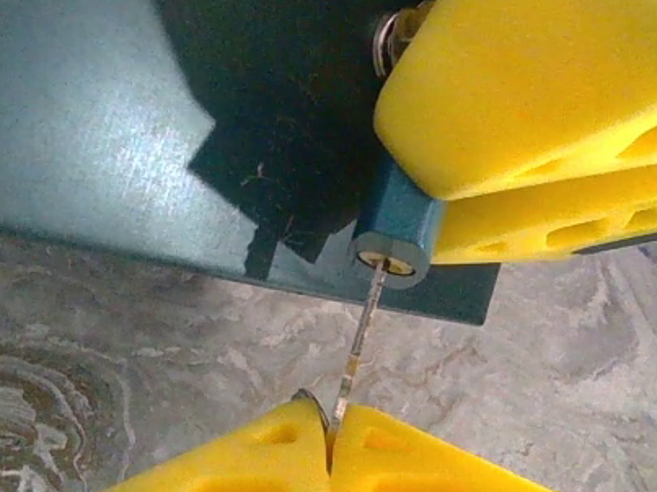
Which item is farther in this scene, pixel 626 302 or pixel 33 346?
pixel 626 302

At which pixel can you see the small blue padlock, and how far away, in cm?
[396,224], 8.3 cm

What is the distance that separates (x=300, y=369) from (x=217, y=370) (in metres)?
0.04

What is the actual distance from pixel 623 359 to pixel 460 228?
381 millimetres

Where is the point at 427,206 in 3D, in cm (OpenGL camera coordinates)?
(1.3, 0.5, -8.4)

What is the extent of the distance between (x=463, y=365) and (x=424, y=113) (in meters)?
0.24

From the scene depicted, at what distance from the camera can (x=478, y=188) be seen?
0.253 ft

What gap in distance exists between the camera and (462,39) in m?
0.07

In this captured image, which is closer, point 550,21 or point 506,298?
point 550,21

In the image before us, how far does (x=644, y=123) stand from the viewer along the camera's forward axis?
6.3cm

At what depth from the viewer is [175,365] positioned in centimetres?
19.9

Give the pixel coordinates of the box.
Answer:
(35, 25)

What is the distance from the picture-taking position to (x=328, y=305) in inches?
10.44

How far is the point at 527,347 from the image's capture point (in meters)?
0.35

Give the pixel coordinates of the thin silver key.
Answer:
[356,351]

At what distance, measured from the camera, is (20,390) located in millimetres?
164

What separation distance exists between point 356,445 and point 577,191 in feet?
0.14

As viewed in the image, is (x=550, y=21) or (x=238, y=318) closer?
(x=550, y=21)

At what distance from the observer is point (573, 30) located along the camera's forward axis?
2.49 inches

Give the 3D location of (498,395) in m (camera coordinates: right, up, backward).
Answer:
(0.079, -0.069, -0.303)
